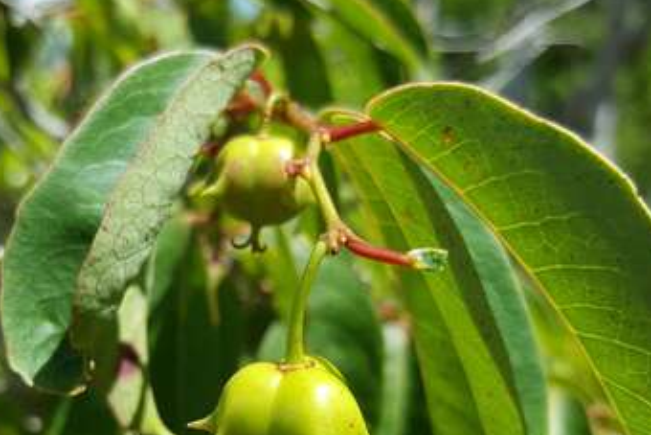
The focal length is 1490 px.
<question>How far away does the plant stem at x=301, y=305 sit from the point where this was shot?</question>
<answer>15.6 centimetres</answer>
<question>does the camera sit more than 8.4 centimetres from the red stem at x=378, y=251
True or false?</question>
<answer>true</answer>
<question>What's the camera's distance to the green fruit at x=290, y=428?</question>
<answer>14.8 centimetres</answer>
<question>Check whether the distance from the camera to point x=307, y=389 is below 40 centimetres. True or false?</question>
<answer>true</answer>
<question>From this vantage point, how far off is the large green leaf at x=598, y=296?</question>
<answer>14.5 centimetres</answer>
